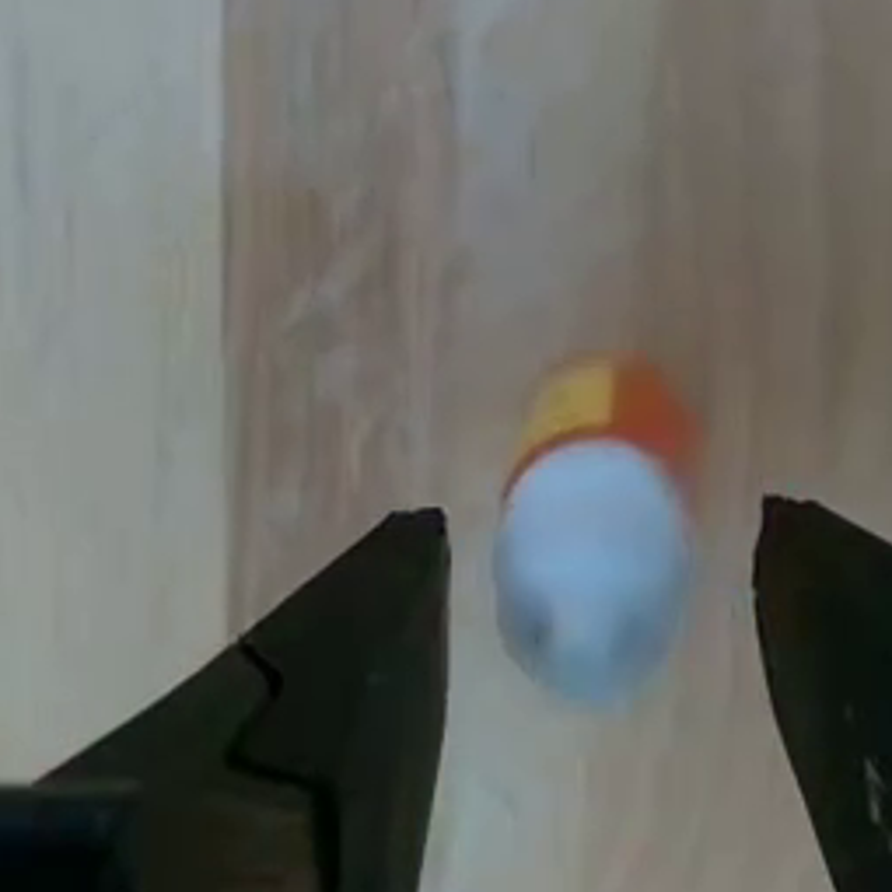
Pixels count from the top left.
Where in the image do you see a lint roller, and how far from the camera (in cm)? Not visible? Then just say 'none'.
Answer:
none
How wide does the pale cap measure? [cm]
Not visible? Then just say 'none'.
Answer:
About 1.7 cm
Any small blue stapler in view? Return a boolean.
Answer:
False
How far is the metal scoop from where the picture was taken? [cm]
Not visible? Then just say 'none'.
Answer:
none
